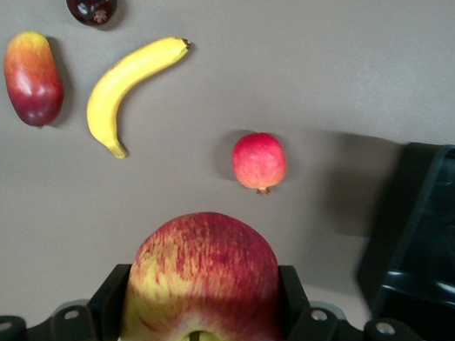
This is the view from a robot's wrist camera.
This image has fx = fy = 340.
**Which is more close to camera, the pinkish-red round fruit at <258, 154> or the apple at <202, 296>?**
the apple

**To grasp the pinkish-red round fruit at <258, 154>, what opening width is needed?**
about 2.8 in

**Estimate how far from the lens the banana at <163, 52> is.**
about 17.3 in

